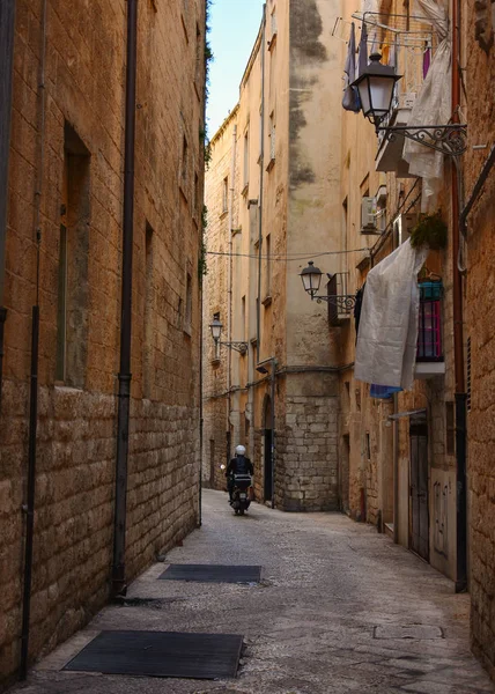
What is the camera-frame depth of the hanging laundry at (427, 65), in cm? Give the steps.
Edges: (426, 48), (424, 78)
True size across the view ~ 39.2 cm
Size in the image = sqrt((426 - 424)**2 + (78 - 48)**2) = 30 px
Focal length ~ 990 px
Distance from the camera = focal length * true size / size in the image = 990 * 39.2 / 30 = 1293.6 cm
